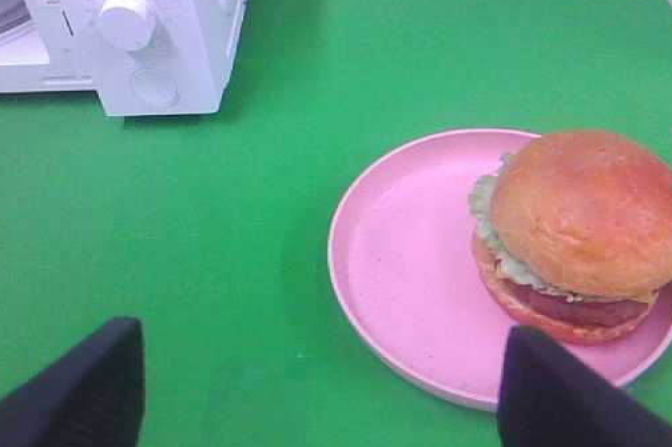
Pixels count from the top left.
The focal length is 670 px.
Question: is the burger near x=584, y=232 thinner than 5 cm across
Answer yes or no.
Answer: no

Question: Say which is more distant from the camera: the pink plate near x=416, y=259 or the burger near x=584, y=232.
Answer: pink plate

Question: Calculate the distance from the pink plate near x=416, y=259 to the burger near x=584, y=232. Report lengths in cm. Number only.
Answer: 12.4

